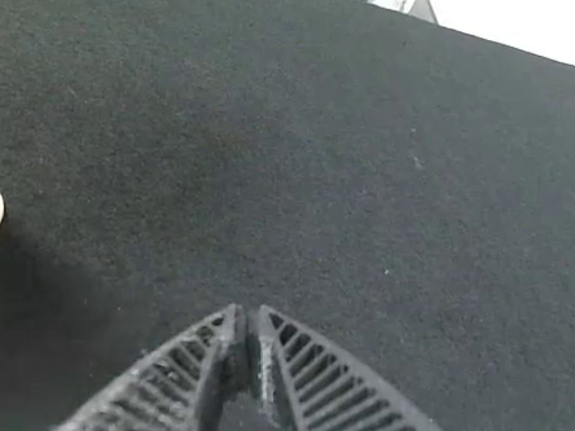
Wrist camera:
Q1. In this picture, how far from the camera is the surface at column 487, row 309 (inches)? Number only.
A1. 10.7

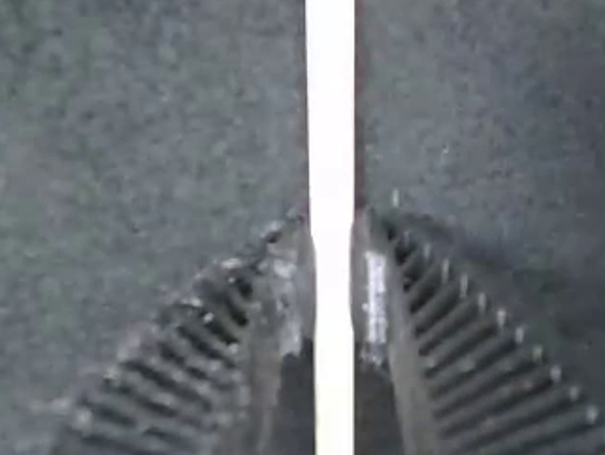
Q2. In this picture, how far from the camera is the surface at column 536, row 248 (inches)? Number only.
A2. 5.2

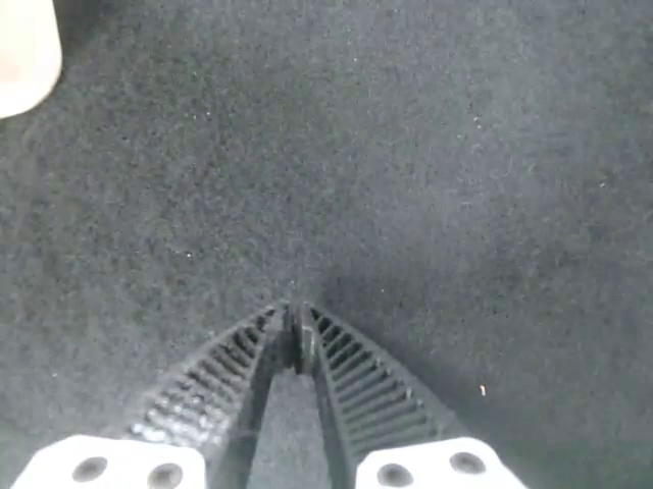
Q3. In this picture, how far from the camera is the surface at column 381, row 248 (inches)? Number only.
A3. 5.9

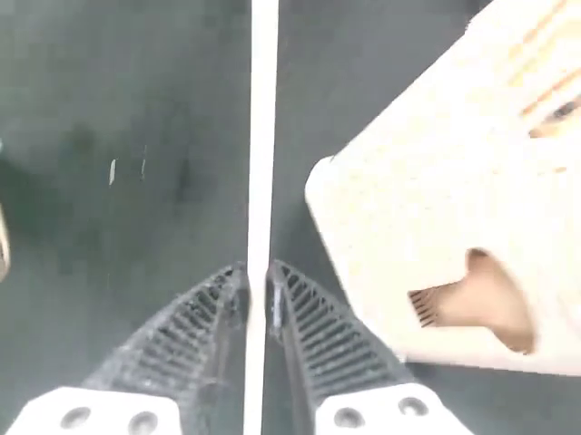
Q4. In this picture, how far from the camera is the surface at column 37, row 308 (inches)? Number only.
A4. 8.9

